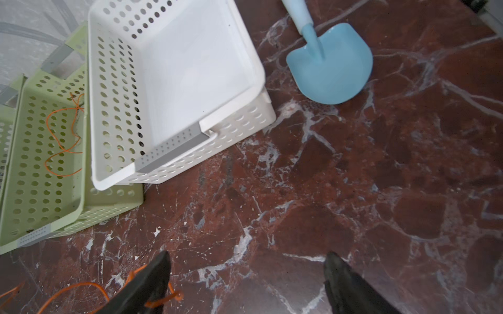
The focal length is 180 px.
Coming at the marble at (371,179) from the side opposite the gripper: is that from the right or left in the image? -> right
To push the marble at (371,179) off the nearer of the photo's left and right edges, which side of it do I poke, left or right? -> left
